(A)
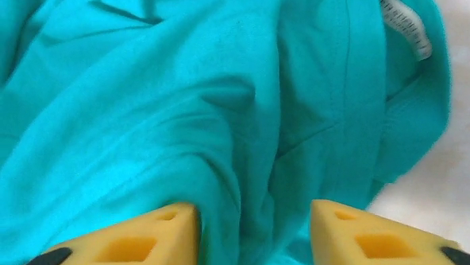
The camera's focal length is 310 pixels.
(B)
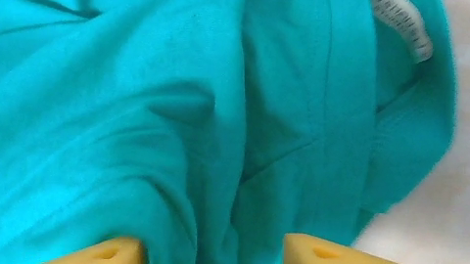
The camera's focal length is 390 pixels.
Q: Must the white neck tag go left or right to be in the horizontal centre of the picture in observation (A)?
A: left
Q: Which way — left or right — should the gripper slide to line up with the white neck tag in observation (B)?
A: right
